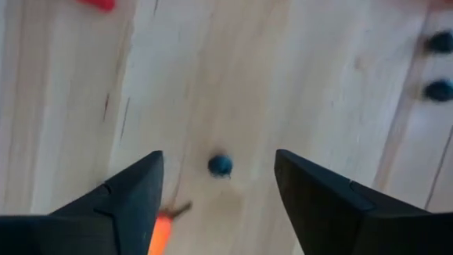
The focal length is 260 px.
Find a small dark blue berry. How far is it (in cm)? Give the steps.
Position in the image: (221, 162)
Opposite edges: (208, 166), (232, 166)
Size in the image = 232 − 208 = 24 px
True size ≈ 1.6 cm
Depth = focal length × true size / size in the image = 260 × 1.6 / 24 = 17.3 cm
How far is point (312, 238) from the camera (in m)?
0.080
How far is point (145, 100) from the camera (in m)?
0.157
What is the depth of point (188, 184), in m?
0.166
